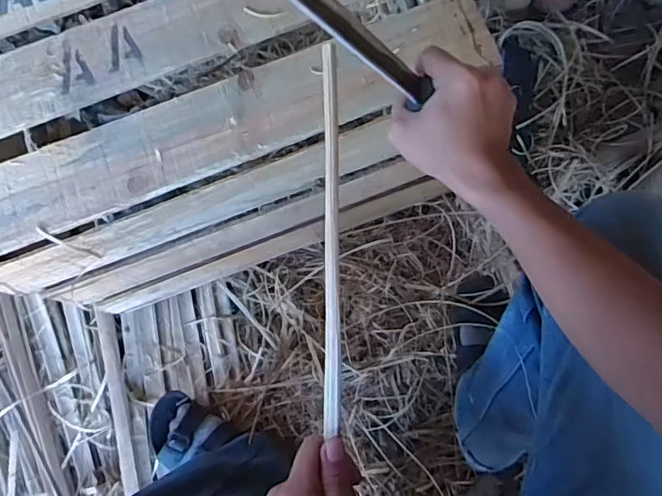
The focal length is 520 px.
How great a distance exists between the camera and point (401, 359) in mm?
760

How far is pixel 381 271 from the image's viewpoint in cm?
84.2

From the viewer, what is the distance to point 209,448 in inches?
28.92

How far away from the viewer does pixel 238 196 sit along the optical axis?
562mm

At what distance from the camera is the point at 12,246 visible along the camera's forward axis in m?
0.517

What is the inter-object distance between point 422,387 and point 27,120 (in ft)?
2.033

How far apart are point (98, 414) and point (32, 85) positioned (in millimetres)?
501

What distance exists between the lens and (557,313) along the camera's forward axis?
0.403 meters

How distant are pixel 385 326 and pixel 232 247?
0.265 m

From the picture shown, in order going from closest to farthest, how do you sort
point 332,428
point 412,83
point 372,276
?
point 332,428, point 412,83, point 372,276

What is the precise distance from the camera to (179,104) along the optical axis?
533mm

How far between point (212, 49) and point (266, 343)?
46.5 cm

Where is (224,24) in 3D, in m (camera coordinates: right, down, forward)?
(-0.112, -0.235, 0.549)

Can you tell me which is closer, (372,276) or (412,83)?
(412,83)

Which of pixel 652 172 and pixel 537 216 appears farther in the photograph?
pixel 652 172

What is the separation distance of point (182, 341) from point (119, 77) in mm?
454

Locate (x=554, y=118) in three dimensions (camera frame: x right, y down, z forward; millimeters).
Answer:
(338, -196, 790)

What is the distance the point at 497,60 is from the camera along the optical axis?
0.502 metres

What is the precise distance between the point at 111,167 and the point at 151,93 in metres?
0.506

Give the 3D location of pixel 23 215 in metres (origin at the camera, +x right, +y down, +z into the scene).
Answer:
(-0.308, -0.033, 0.524)

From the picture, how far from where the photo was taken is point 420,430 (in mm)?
790

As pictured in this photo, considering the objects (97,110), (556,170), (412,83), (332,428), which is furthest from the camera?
(97,110)
